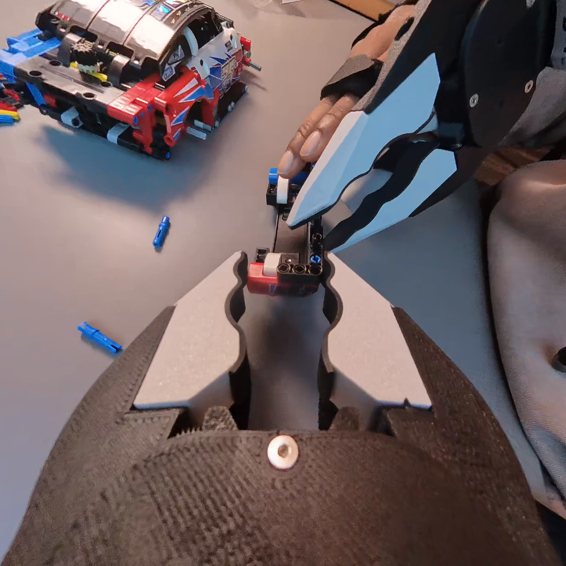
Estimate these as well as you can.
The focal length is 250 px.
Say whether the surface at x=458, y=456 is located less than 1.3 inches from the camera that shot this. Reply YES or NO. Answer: NO
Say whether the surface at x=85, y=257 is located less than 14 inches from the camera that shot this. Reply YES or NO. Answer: YES
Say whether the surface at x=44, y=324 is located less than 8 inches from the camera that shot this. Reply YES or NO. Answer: YES
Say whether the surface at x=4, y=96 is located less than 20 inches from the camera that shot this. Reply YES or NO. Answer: YES
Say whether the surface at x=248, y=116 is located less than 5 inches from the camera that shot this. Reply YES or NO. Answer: NO
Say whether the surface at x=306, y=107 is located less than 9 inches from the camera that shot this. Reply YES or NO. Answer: NO
